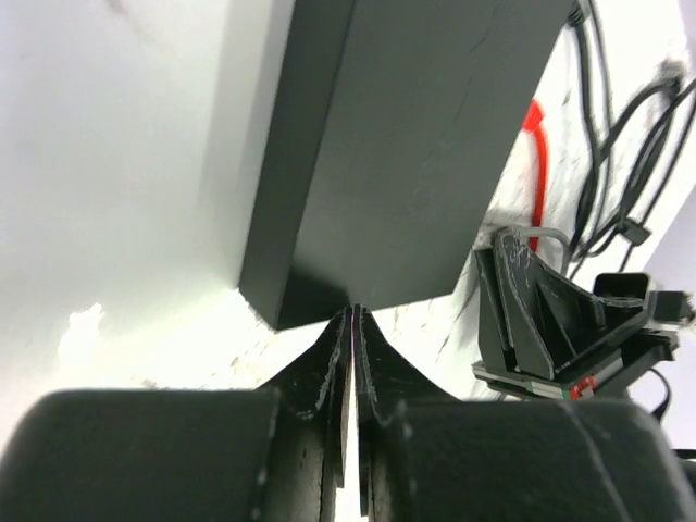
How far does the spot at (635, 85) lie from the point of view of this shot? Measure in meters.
Approximately 0.291m.

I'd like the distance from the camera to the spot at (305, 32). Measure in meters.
Its depth is about 0.110m.

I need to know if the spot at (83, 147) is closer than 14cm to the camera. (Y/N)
Y

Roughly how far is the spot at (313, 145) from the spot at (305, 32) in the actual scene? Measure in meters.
That's roughly 0.030m.

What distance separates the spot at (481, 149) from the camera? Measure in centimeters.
15.8cm or so.

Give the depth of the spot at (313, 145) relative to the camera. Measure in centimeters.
Approximately 11.0cm.

